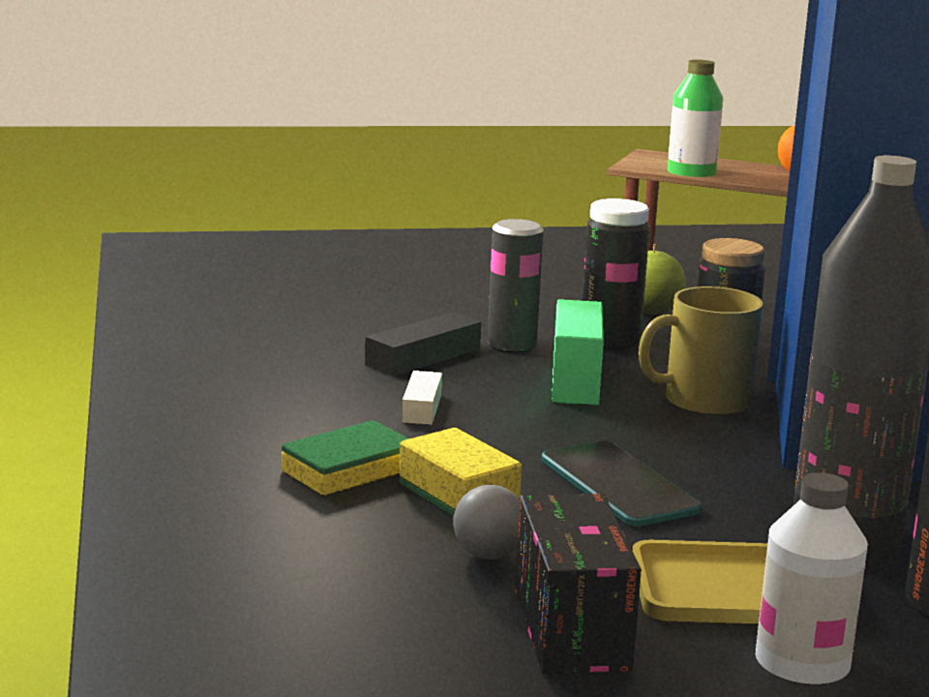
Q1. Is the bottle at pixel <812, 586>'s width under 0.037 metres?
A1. no

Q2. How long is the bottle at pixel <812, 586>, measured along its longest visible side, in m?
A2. 0.14 metres

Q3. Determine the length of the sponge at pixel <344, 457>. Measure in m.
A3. 0.10 metres

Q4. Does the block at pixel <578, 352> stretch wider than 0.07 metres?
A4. no

